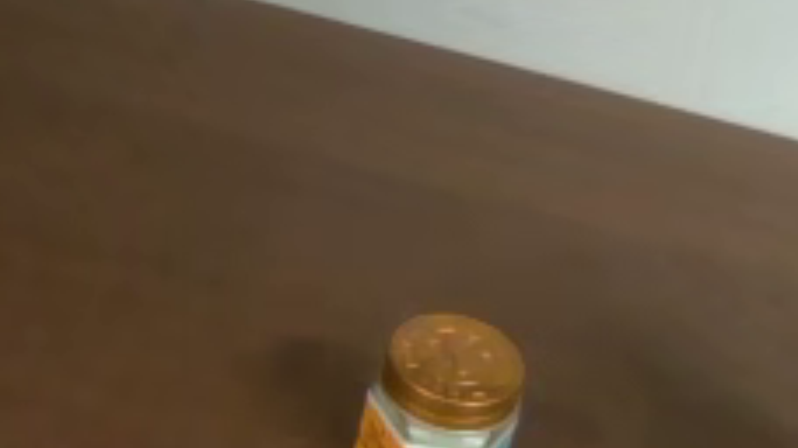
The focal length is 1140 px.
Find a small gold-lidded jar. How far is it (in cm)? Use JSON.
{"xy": [439, 428], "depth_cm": 30.3}
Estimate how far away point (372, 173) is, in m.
0.496
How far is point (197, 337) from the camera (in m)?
0.377
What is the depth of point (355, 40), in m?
0.619
